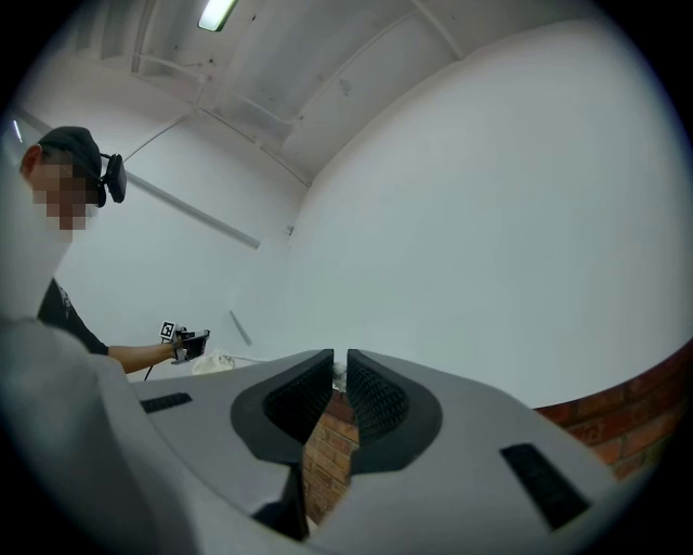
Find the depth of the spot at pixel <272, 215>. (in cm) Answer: 125.8cm
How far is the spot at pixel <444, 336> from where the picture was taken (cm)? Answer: 21.4cm
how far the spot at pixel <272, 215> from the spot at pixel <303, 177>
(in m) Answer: 0.620m
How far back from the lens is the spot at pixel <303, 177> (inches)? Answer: 61.0in
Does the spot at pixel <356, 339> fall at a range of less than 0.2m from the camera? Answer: No
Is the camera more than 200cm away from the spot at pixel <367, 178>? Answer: No
